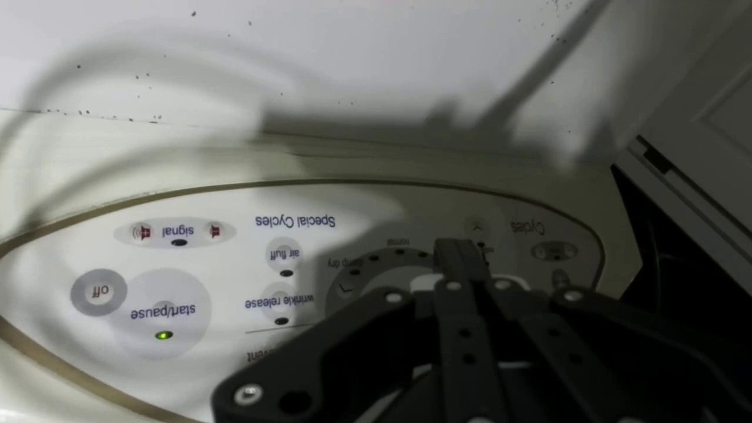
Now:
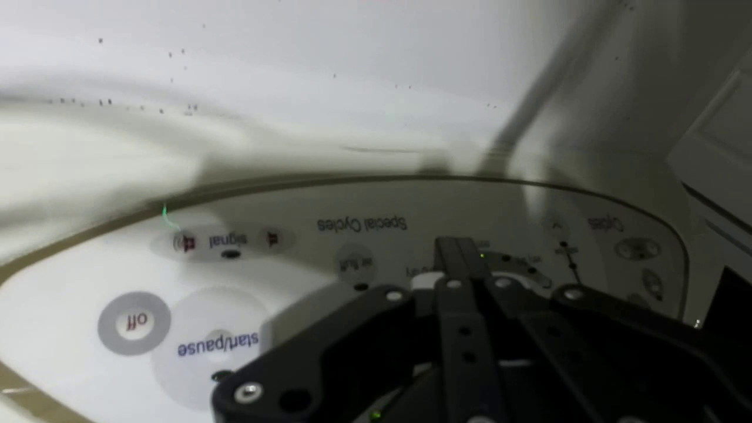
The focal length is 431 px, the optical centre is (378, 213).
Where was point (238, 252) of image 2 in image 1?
[185, 241]
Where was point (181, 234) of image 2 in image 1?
[140, 225]
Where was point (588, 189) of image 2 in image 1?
[518, 195]
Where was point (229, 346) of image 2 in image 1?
[171, 314]
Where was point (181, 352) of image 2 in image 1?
[133, 316]
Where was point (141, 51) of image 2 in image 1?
[112, 74]
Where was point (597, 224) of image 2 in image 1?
[519, 227]
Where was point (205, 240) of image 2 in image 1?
[159, 230]
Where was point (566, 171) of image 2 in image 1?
[500, 178]
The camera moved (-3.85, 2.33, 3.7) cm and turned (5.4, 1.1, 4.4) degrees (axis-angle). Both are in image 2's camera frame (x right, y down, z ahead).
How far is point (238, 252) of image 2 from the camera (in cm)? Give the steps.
In image 1: (185, 241)
Lens distortion: small
Without the rotation = (185, 241) rotated by (-5.4, -1.1, -4.4) degrees = (177, 298)
Parallax in x = 177 - 238 = -61 px
Pixels from centre = 177 - 378 = -201 px
Depth = (focal length × move right - pixels from centre × move ahead) / parallax = (431 × (-3.85) - (-201) × 3.7) / (-61) = (-1659.35 - (-743.7)) / (-61) = -915.65 / (-61) = 15.0 cm
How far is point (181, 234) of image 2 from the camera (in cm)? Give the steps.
In image 1: (140, 225)
Lens distortion: small
Without the rotation = (140, 225) rotated by (-5.4, -1.1, -4.4) degrees = (130, 285)
Parallax in x = 130 - 181 = -51 px
Pixels from centre = 130 - 378 = -248 px
Depth = (focal length × move right - pixels from centre × move ahead) / parallax = (431 × (-3.85) - (-248) × 3.7) / (-51) = (-1659.35 - (-917.6)) / (-51) = -741.75 / (-51) = 14.5 cm
